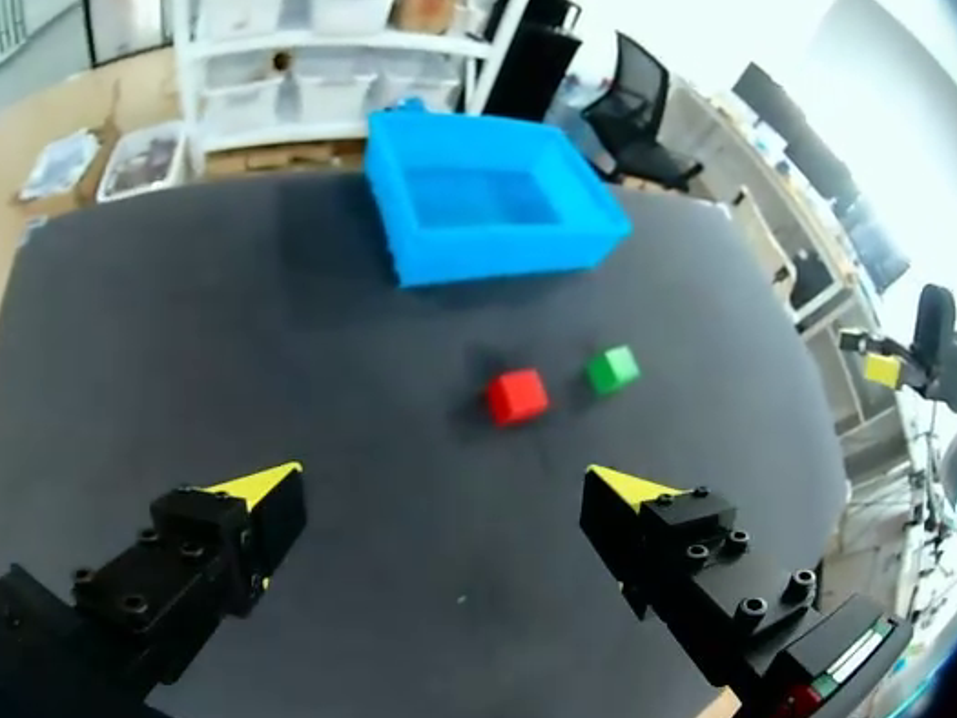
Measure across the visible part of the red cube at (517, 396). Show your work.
Physical size: about 4.4 cm
Endpoints: (488, 404), (546, 389)
Apparent size = sqrt((546 - 488)^2 + (404 - 389)^2) = 60 px
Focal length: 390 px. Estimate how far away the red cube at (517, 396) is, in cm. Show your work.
Distance = focal length * physical size / apparent size = 390 * 4.4 / 60 = 28.6 cm
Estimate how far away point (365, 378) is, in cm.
26.9
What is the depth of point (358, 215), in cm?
34.3
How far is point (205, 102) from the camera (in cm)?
103.4
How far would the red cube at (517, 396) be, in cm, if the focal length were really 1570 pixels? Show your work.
Distance = focal length * physical size / apparent size = 1570 * 4.4 / 60 = 115.1 cm
